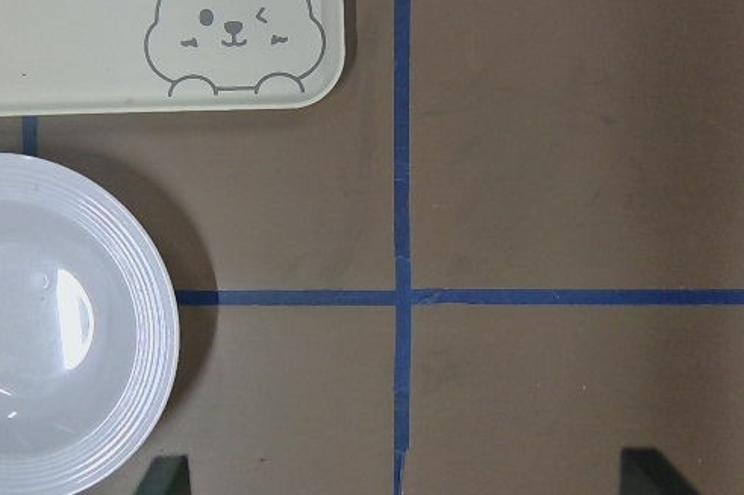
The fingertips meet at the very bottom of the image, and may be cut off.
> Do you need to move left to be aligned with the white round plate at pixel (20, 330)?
yes
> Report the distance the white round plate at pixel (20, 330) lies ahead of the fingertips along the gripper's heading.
30.0 centimeters
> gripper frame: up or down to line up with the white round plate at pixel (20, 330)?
down
